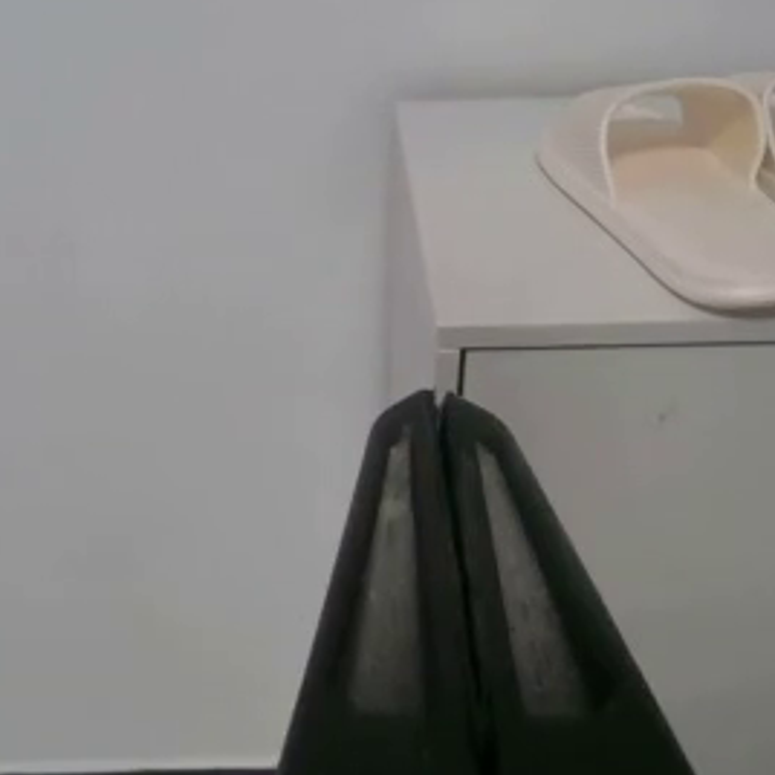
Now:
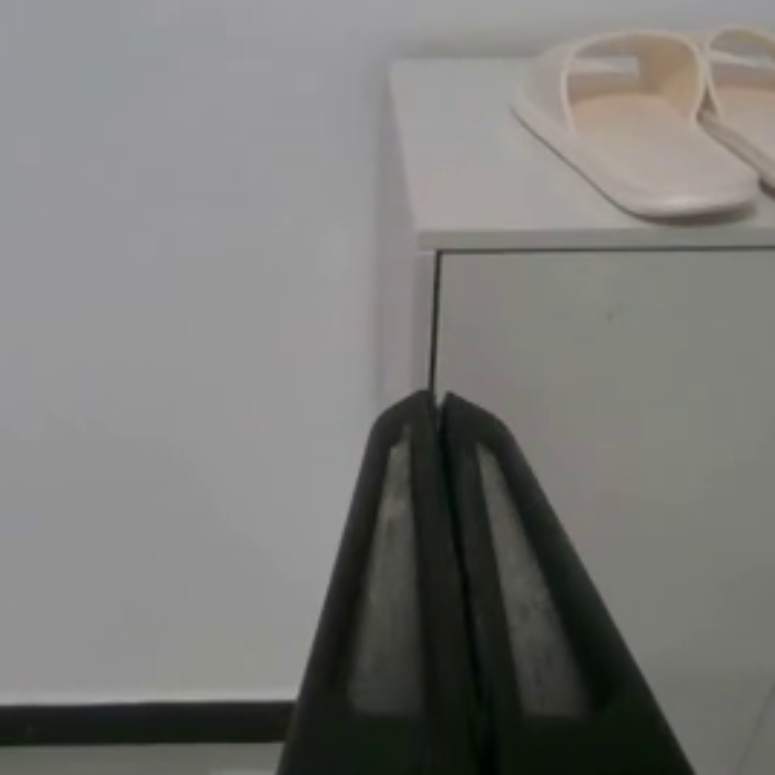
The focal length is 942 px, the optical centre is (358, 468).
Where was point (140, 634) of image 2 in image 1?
[131, 703]
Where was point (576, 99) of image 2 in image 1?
[616, 157]
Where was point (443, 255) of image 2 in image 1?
[468, 353]
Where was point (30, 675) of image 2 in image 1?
[14, 745]
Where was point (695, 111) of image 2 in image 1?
[754, 172]
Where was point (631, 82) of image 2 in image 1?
[674, 131]
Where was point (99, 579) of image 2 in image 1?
[86, 648]
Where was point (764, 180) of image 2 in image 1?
out of view
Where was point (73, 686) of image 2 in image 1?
[61, 756]
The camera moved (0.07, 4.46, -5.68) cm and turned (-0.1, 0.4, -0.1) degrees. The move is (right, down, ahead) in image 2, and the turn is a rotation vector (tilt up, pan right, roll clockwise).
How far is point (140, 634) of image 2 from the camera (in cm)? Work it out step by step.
In image 1: (131, 703)
Lens distortion: small
Without the rotation = (131, 703) rotated by (0.1, -0.4, 0.1) degrees = (124, 701)
Parallax in y = 701 - 634 = 67 px
Pixels from centre = 701 - 468 = 233 px
Depth = (focal length · move down - pixels from centre · move ahead) / parallax = (942 · 4.46 - 233 · (-5.68)) / 67 = (4201.32 - (-1323.44)) / 67 = 5524.76 / 67 = 82.5 cm
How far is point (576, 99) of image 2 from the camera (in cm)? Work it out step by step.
In image 1: (616, 157)
Lens distortion: small
Without the rotation = (616, 157) rotated by (0.1, -0.4, 0.1) degrees = (610, 156)
Parallax in y = 156 - 99 = 57 px
Pixels from centre = 156 - 468 = -312 px
Depth = (focal length · move down - pixels from centre · move ahead) / parallax = (942 · 4.46 - (-312) · (-5.68)) / 57 = (4201.32 - 1772.16) / 57 = 2429.16 / 57 = 42.6 cm
